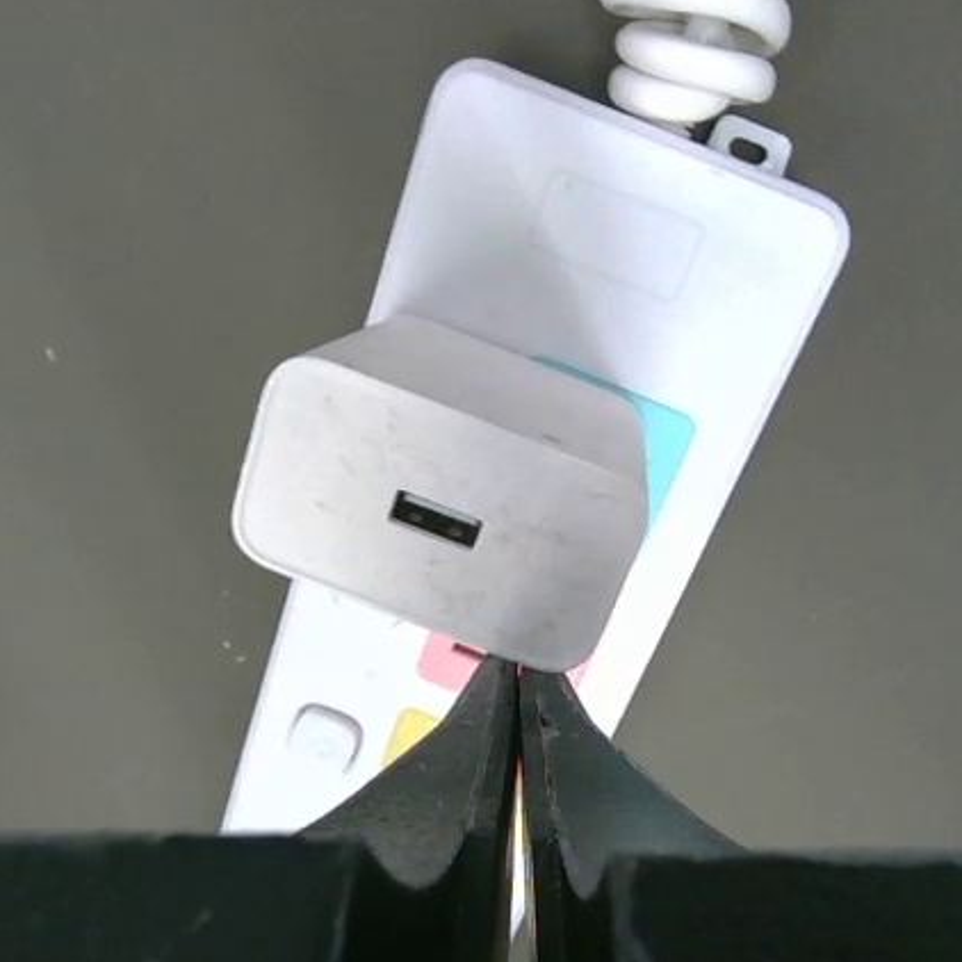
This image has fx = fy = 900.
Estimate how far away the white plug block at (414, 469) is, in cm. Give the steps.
Real size ≈ 5.4 cm
Edge pixels: (261, 410), (635, 555)
Apparent size = sqrt((635 - 261)^2 + (555 - 410)^2) = 401 px
Distance from the camera = focal length * real size / apparent size = 900 * 5.4 / 401 = 12.1 cm
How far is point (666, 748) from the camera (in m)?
0.230
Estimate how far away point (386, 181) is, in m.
0.191
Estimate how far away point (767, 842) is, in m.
0.236
